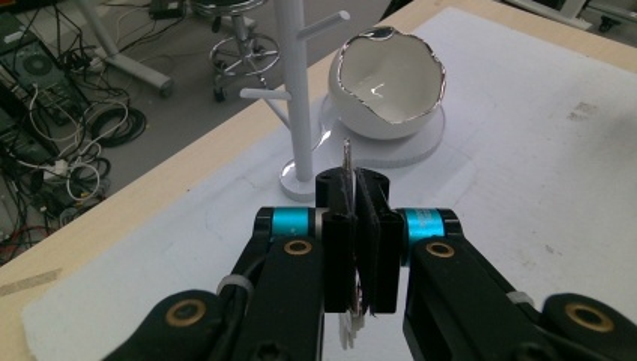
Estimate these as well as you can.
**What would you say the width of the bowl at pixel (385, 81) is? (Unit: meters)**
I'd say 0.133 m.

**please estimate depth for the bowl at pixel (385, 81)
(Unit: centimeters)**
43.3 cm.

